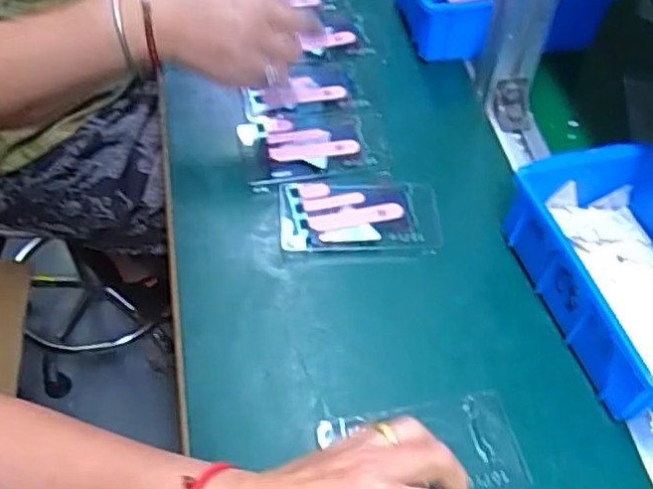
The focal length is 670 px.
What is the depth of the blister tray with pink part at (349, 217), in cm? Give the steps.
Opposite edges: (279, 219), (436, 216)
True size ≈ 12.9 cm
Size in pixels = √((436 - 279)² + (219 - 216)²) = 157 px
Depth = focal length · true size / size in pixels = 670 · 12.9 / 157 = 55.1 cm
